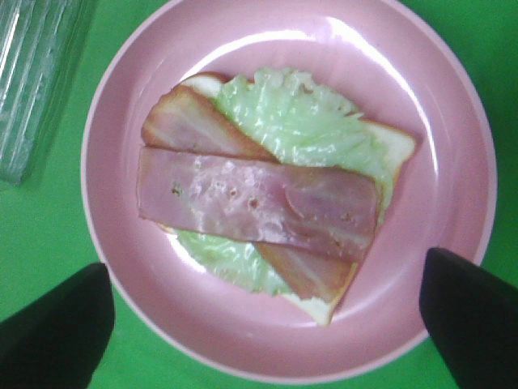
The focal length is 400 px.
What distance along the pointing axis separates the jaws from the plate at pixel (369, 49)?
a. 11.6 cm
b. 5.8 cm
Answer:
a.
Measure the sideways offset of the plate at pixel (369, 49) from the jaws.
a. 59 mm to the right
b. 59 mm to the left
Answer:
a.
